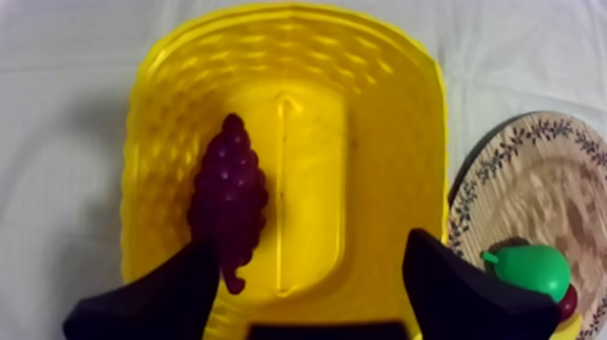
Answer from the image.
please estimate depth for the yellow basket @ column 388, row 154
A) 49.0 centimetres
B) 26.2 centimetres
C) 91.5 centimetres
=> B
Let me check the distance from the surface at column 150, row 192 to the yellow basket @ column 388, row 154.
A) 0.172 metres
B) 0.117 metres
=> A
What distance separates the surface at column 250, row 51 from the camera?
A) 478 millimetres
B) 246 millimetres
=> B
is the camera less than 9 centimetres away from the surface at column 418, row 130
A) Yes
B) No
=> B
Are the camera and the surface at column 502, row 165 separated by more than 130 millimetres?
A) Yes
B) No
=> A
